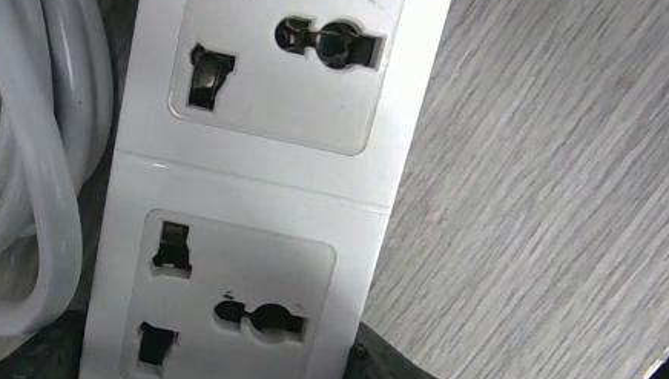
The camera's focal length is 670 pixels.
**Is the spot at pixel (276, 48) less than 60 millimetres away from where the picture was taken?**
no

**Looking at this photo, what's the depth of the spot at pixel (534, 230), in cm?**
15.4 centimetres

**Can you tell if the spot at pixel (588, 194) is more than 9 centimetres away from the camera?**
yes

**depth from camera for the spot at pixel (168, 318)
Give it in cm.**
11.5 centimetres

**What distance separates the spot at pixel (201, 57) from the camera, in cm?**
11.1 centimetres

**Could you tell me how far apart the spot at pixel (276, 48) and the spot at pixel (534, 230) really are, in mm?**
76 millimetres

